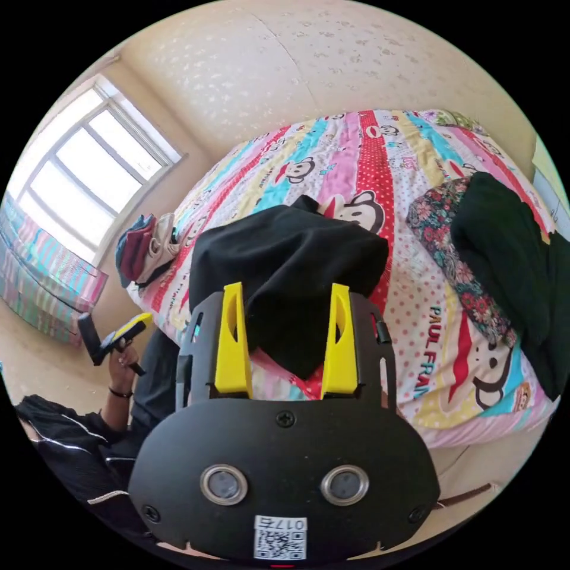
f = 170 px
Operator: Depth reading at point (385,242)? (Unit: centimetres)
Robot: 24.2
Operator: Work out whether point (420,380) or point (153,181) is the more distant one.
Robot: point (153,181)
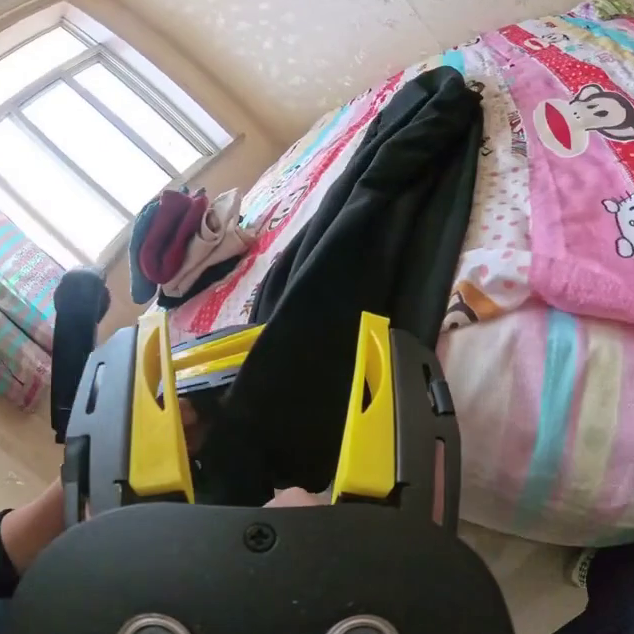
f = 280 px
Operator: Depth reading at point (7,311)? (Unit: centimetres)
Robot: 78.4
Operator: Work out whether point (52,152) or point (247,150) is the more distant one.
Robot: point (247,150)
